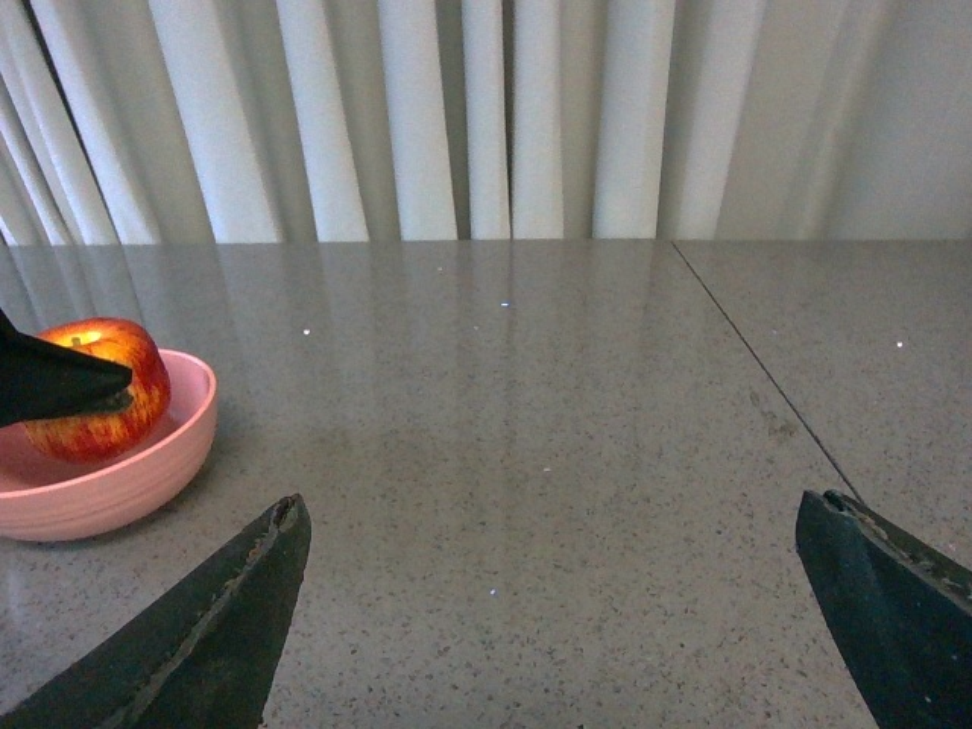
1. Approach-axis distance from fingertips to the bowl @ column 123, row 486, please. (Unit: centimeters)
12.7 centimeters
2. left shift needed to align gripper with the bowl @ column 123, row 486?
yes
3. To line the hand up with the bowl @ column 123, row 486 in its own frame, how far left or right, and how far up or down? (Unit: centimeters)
16.8 centimeters to the left, then 10.6 centimeters down
